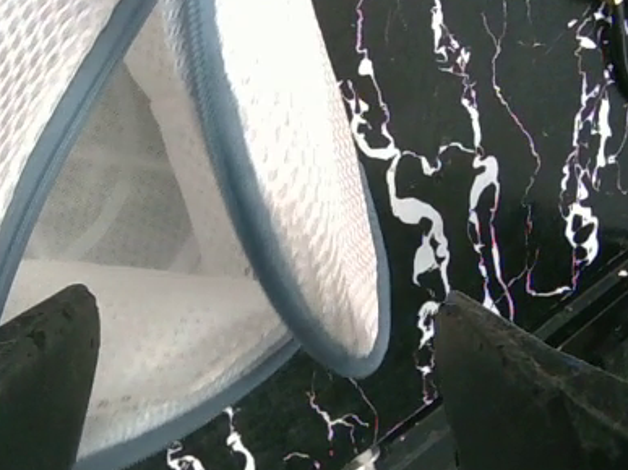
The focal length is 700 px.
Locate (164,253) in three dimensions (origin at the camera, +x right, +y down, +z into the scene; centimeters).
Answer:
(-5.1, 0.6, 23.6)

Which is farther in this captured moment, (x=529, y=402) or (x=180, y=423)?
(x=180, y=423)

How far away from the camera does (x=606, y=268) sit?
0.417m

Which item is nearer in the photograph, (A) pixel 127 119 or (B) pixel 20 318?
(B) pixel 20 318

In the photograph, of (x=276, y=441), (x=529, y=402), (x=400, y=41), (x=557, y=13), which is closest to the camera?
(x=529, y=402)

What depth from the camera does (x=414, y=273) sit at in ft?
1.077

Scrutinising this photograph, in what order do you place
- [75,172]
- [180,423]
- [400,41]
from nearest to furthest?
[180,423] → [75,172] → [400,41]

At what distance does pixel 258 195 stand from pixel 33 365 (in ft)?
0.149

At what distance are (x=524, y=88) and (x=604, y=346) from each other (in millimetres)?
176

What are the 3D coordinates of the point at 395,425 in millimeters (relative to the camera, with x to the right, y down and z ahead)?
(39, 94, 351)

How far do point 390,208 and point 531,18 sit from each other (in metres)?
0.111

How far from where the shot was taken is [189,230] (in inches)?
9.29

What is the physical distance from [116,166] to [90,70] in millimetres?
110

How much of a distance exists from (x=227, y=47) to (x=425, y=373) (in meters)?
0.271

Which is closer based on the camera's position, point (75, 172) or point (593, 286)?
point (75, 172)

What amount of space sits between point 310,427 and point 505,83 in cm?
18.0

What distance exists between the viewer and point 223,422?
290 millimetres

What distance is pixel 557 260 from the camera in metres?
0.387

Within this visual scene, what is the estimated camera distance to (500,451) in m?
0.108

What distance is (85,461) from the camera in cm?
14.9

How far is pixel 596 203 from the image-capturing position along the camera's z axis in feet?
1.286

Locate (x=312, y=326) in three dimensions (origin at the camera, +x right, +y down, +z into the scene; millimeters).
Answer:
(-1, 18, 143)

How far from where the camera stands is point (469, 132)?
0.322 metres
